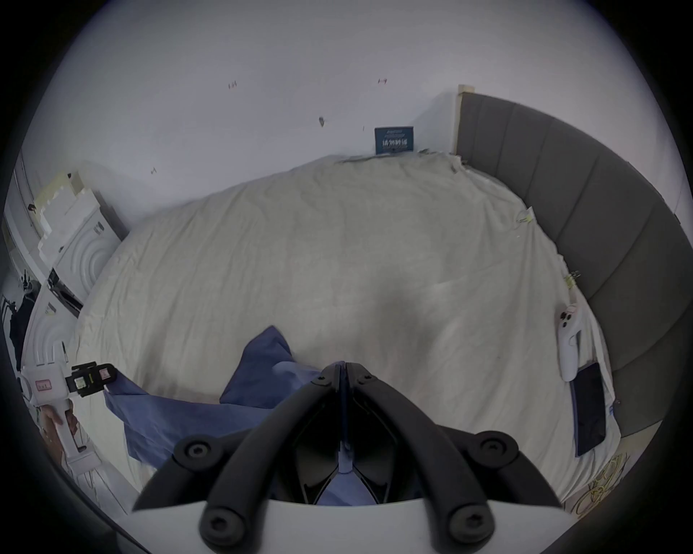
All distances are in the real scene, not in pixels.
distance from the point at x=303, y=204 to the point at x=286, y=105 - 524 millimeters.
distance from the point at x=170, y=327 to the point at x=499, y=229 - 780 millimeters.
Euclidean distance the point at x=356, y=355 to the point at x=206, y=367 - 267 millimeters.
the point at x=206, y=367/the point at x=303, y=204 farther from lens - The point at x=303, y=204.
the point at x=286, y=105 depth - 627 millimeters.
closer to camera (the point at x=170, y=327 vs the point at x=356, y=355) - The point at x=356, y=355.
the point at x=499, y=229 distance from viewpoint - 374 millimeters.
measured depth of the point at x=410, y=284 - 335 millimeters.
